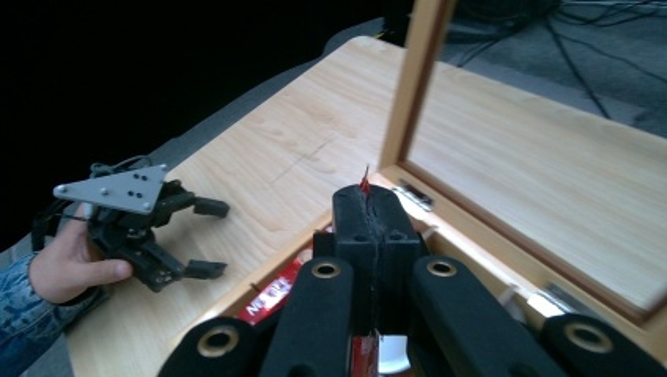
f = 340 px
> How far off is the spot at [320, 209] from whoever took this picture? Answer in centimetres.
40.0 centimetres
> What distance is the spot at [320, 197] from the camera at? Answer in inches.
16.2 inches
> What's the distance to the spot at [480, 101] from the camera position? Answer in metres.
0.444 metres
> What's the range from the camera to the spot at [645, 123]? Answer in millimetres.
1110 millimetres
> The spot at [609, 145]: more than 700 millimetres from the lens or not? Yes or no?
No
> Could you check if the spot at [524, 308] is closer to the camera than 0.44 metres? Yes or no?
Yes
